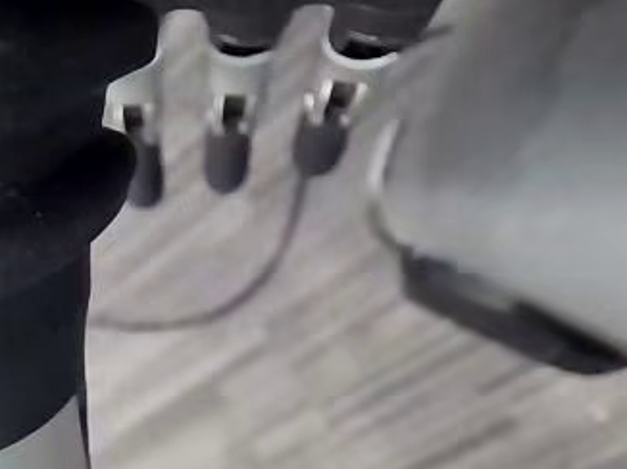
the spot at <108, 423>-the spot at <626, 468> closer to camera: spot at <626, 468>
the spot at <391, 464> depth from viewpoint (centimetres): 54.4
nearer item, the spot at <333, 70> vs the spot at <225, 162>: spot at <333, 70>
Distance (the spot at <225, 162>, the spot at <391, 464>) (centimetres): 43.7
